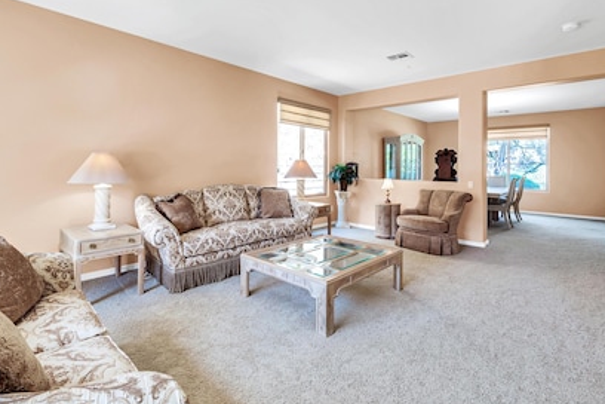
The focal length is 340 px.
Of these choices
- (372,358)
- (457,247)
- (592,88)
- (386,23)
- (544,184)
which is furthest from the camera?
(544,184)

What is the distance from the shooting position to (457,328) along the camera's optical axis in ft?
8.76

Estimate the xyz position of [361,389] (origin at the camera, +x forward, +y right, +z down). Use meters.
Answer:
(1.97, 0.30, 0.99)

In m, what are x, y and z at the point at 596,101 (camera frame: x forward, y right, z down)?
(7.21, 6.13, -2.17)

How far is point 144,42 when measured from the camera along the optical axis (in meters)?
3.54

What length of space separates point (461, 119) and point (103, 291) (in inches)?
203

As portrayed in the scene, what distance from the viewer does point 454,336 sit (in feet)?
8.40

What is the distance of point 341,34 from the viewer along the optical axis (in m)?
3.54

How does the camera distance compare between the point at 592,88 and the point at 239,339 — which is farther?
the point at 592,88

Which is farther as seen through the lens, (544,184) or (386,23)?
(544,184)

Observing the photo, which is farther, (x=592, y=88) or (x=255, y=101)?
(x=592, y=88)

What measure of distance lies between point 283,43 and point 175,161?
6.32 feet

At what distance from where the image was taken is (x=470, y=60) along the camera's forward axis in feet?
14.4

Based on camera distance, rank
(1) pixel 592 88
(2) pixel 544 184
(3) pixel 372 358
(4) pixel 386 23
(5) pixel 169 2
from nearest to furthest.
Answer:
(3) pixel 372 358, (5) pixel 169 2, (4) pixel 386 23, (1) pixel 592 88, (2) pixel 544 184

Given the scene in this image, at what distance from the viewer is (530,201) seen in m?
9.00

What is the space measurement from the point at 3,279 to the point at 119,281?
193 centimetres

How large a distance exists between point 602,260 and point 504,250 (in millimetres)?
1034

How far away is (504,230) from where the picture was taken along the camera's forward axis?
6644mm

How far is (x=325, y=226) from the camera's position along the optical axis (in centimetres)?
661

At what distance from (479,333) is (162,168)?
349 cm

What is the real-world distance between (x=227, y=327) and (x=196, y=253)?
0.95m

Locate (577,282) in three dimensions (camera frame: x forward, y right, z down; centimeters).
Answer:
(374, 280, 79)

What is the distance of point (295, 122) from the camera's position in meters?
5.64
